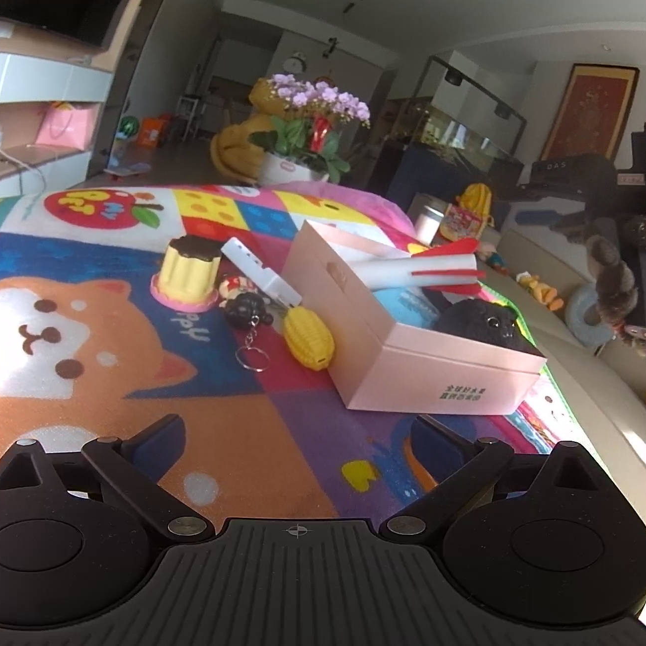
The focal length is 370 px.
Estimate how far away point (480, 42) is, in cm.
244.7
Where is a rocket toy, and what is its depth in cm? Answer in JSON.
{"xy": [419, 270], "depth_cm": 37.0}
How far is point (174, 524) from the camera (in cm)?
6.1
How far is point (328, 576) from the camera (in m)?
0.048
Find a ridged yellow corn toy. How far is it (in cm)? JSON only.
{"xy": [308, 338], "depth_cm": 25.5}
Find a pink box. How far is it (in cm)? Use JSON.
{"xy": [414, 368], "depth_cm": 23.2}
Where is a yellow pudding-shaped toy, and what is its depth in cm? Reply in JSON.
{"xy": [188, 276], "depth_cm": 26.1}
